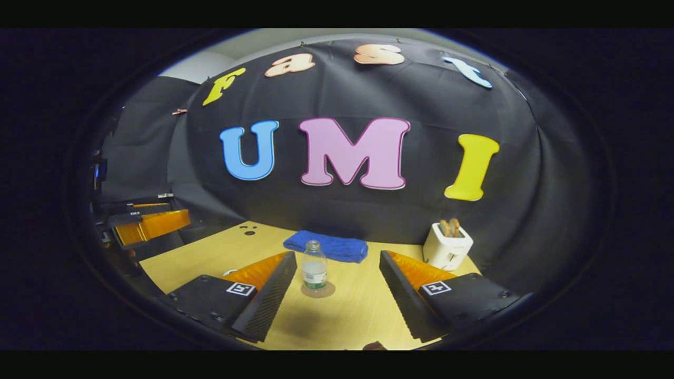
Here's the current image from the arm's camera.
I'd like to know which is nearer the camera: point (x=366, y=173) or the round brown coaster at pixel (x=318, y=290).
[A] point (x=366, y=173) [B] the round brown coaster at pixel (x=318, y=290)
[B] the round brown coaster at pixel (x=318, y=290)
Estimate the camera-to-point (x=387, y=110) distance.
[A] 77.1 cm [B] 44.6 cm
[B] 44.6 cm
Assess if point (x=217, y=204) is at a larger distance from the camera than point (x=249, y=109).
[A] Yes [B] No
[A] Yes
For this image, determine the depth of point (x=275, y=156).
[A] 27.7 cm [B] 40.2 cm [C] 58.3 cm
[C] 58.3 cm
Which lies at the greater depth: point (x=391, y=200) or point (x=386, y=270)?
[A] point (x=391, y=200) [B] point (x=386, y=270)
[A] point (x=391, y=200)
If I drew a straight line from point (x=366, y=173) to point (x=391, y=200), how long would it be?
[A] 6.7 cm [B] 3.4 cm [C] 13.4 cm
[C] 13.4 cm
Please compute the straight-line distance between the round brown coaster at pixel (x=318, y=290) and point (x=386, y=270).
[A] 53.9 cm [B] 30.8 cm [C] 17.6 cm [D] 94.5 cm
[B] 30.8 cm
